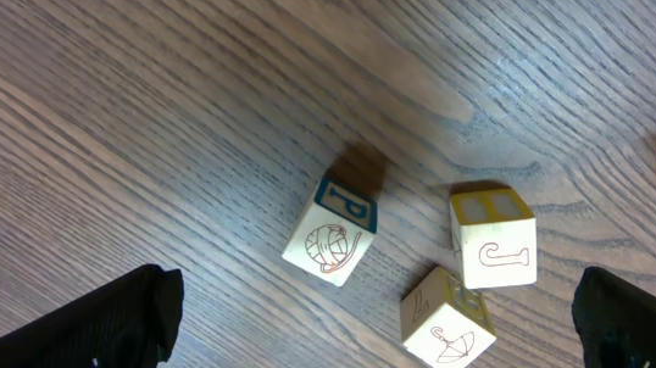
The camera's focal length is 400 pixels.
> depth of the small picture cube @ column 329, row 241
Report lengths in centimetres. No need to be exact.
Approximately 16cm.
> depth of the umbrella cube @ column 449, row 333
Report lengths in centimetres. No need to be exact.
Approximately 17cm.
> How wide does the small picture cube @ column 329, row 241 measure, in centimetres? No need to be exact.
Something like 3cm.
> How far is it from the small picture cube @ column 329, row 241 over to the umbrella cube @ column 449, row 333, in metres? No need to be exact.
About 0.07m.
